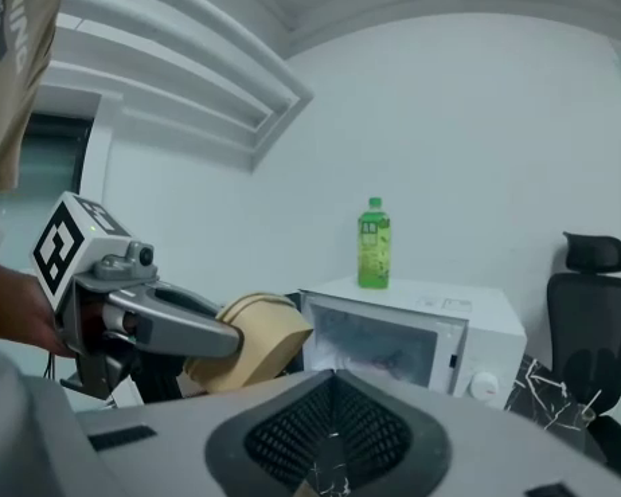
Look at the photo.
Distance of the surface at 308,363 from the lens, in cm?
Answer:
It's about 44.8 centimetres away.
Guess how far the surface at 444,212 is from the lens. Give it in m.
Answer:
Somewhere near 0.754 metres.
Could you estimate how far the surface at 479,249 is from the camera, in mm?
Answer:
I'd estimate 674 millimetres.
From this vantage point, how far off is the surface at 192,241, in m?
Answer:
1.142 metres from the camera.
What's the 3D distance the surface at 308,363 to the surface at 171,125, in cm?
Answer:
139.6 centimetres
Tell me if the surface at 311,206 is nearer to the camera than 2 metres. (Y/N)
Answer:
Y.
